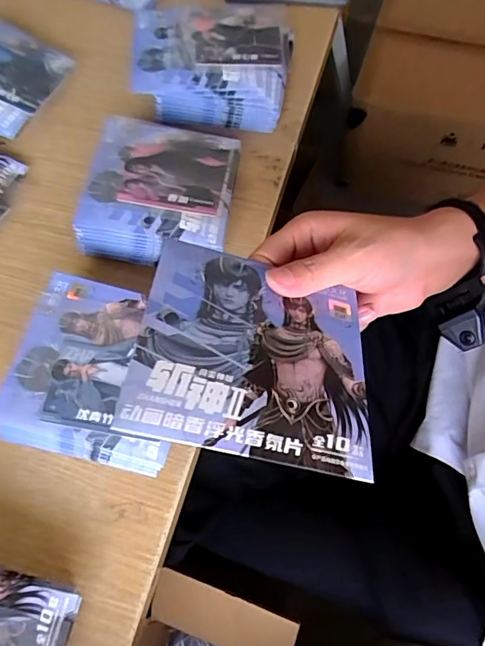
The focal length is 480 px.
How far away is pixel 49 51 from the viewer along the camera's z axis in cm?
58.7

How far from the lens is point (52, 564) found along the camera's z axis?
37.3 cm

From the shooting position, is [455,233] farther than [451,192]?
No

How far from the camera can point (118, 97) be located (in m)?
0.58

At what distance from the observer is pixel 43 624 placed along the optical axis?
324 millimetres

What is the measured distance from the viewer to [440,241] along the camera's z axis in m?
0.33

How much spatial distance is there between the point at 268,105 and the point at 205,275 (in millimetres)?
299

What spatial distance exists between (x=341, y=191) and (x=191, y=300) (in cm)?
124.1

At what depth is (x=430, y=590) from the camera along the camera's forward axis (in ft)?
1.58

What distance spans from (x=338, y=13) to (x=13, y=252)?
0.49 m

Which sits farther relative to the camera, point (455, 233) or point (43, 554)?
point (43, 554)

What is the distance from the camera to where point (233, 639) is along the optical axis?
550 millimetres

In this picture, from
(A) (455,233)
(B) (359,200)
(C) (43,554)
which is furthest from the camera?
(B) (359,200)

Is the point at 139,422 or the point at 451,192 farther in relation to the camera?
the point at 451,192

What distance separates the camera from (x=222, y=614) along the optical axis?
1.785 feet

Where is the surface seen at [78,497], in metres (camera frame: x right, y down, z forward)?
(-0.134, 0.144, 0.392)

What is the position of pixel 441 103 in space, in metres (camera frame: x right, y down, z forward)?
(0.468, -0.516, 1.123)

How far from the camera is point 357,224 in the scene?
0.32m

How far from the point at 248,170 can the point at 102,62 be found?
0.861 feet

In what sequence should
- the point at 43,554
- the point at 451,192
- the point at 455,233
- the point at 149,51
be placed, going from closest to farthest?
the point at 455,233 → the point at 43,554 → the point at 149,51 → the point at 451,192

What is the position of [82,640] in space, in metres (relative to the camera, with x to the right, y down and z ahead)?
(-0.118, 0.235, 0.353)

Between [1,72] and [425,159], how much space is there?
39.12 inches
